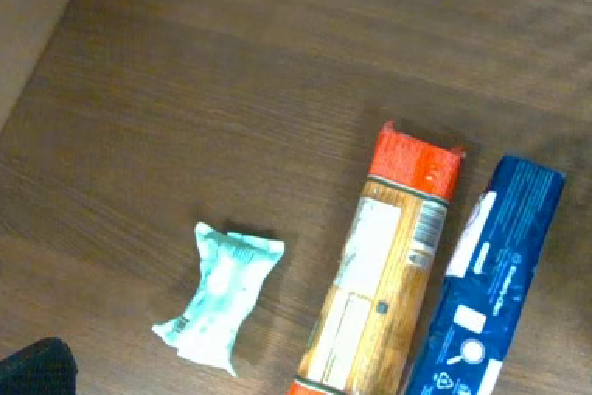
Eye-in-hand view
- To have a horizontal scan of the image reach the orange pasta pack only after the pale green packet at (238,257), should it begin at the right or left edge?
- Left
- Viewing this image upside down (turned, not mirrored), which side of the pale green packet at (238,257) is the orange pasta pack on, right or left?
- Left
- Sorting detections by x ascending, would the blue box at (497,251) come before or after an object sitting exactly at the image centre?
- After
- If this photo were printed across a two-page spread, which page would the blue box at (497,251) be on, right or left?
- Right
